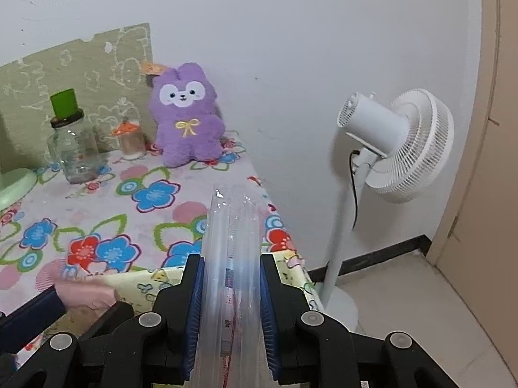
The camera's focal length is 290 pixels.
Operator: Picture this frame reflected across its horizontal center line. On which side of the white floor fan, right or left, does the purple plush rabbit land?
Robot: left
Operator: Looking at a see-through print of this image from the printed side, is the purple plush rabbit to the right or left of the white floor fan?
Robot: left
